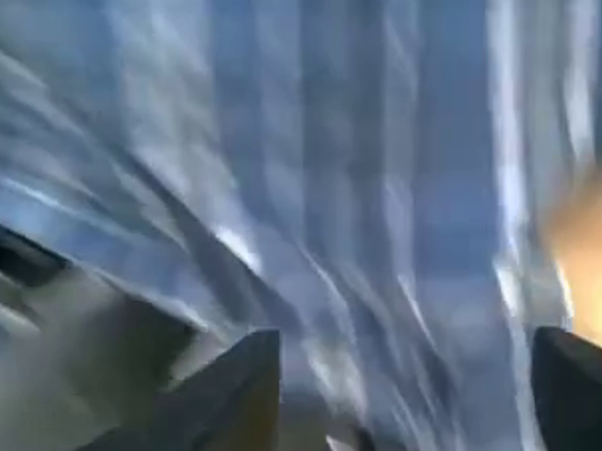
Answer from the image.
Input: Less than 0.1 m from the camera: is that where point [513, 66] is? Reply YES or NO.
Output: NO
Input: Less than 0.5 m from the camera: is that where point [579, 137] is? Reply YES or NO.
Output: YES
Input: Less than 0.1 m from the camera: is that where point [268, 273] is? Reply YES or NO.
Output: NO
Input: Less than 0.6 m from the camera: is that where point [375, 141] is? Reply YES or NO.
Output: YES
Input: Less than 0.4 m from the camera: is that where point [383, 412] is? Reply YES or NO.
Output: YES
